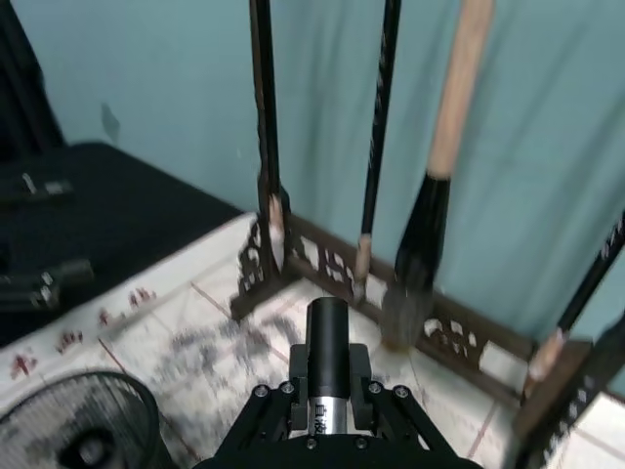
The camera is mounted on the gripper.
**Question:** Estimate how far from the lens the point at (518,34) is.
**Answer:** 24 cm

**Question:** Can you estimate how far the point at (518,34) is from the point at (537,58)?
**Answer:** 2 cm

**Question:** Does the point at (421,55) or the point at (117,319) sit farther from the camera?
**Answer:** the point at (117,319)

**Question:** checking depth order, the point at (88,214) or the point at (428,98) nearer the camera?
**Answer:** the point at (428,98)

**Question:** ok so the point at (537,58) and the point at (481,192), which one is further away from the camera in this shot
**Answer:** the point at (481,192)

